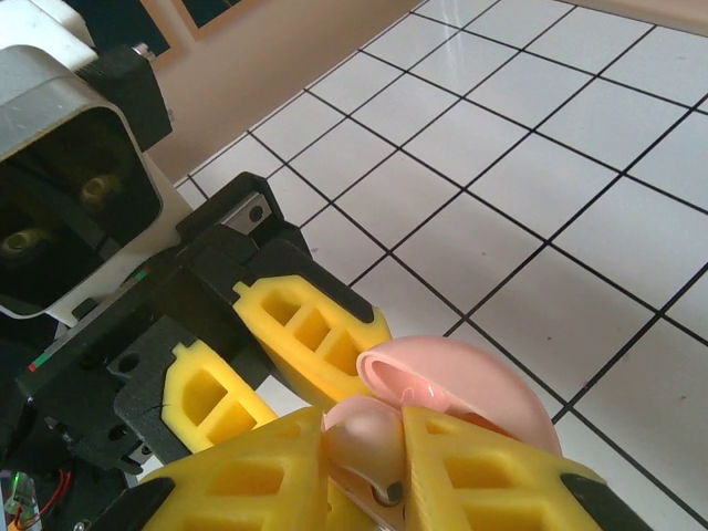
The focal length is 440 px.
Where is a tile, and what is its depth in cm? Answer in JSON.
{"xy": [561, 320], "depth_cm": 34.0}
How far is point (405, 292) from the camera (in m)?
0.393
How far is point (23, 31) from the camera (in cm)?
9.9
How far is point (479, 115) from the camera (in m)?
0.486
